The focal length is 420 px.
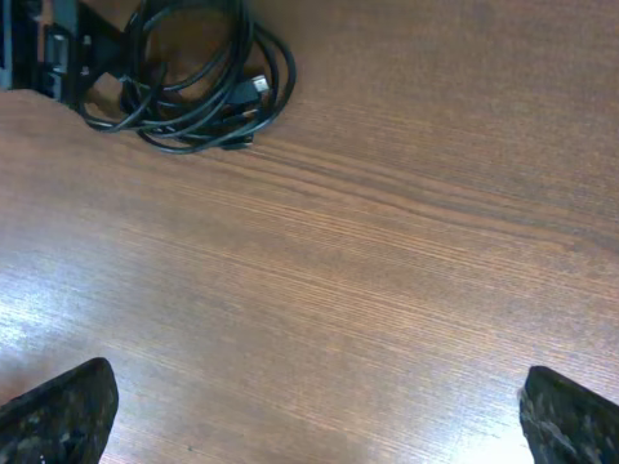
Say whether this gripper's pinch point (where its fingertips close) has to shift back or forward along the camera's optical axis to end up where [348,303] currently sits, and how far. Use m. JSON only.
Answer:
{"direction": "forward", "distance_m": 0.232}

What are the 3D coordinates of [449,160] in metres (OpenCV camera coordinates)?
(0.106, -0.054, 0.312)

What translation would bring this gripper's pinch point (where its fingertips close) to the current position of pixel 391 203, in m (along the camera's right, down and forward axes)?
(0.061, -0.057, 0.226)

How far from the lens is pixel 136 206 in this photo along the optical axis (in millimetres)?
373

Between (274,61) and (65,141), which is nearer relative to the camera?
(274,61)

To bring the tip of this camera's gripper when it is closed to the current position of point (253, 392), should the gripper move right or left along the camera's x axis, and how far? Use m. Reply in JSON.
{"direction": "left", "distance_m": 0.048}

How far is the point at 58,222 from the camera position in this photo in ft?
1.283

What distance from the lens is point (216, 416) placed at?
1.148 feet

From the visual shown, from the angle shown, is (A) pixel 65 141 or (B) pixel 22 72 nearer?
(B) pixel 22 72

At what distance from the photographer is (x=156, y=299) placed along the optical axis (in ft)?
1.199

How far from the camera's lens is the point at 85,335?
381 mm

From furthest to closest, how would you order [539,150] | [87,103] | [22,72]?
1. [87,103]
2. [539,150]
3. [22,72]

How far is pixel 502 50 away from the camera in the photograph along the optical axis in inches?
12.06

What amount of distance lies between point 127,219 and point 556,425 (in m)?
0.365

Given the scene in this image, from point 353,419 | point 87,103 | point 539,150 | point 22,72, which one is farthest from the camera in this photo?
point 87,103

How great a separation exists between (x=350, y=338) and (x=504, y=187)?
16.2 cm

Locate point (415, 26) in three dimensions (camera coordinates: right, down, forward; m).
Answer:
(0.083, -0.161, 0.322)

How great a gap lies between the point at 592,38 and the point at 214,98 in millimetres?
284

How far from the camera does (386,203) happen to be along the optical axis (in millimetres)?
322

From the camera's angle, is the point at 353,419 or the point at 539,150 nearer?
the point at 539,150

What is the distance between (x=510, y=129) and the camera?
30.3 centimetres

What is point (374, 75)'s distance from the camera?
32.8 centimetres

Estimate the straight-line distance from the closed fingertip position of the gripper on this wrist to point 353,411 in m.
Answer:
0.253

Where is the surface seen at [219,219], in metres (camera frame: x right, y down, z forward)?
(-0.075, -0.010, 0.354)

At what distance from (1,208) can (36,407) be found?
420 mm

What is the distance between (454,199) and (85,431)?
28.0 centimetres

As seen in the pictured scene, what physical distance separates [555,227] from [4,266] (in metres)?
0.480
